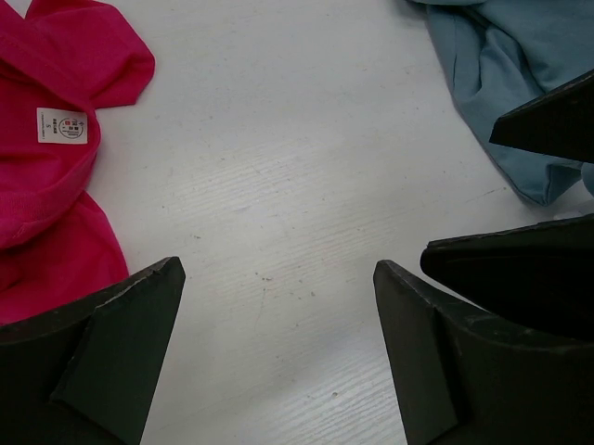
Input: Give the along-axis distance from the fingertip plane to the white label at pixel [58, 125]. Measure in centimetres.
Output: 14.2
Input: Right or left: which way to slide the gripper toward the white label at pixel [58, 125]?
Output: left
